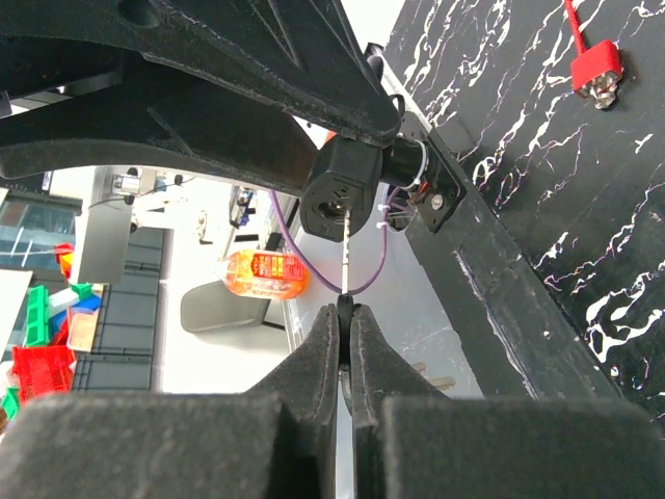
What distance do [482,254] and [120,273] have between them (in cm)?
89.7

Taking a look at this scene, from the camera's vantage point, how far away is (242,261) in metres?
0.870

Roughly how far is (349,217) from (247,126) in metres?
0.057

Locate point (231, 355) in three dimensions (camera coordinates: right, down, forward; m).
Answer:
(-0.576, 0.602, 2.591)

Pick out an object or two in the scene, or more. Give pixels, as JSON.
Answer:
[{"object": "silver key", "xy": [345, 254]}]

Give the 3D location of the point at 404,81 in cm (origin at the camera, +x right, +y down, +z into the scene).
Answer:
(10.8, -25.0, 66.9)

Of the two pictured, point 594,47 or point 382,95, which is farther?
point 594,47

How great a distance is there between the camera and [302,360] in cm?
9.4

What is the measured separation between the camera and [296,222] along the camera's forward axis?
106.3 cm

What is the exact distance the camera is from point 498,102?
47.3 cm

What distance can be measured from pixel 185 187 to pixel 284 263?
2.318 feet

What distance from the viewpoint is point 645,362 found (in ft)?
0.978

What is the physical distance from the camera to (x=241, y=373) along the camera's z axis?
2.547 metres

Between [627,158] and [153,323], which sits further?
[153,323]

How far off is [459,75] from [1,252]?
324.6 cm

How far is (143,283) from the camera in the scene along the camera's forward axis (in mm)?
2678

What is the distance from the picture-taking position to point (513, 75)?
1.497ft

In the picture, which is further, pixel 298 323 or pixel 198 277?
pixel 198 277
